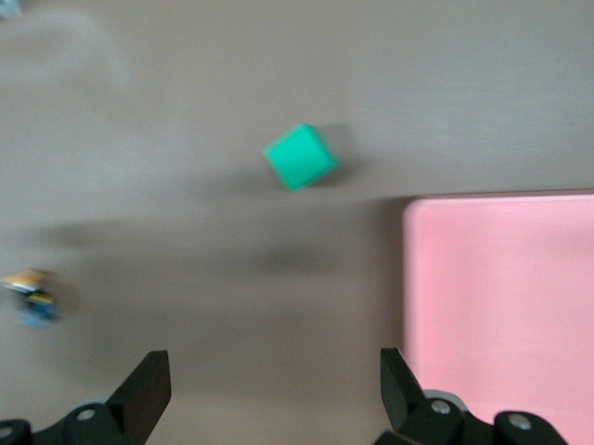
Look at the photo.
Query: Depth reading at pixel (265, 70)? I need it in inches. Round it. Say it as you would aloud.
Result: Fifteen inches.
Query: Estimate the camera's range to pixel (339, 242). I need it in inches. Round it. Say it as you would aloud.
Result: Sixteen inches.
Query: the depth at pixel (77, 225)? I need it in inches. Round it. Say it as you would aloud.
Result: Nineteen inches.
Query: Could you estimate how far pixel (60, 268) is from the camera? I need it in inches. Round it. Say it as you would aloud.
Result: Twenty inches.
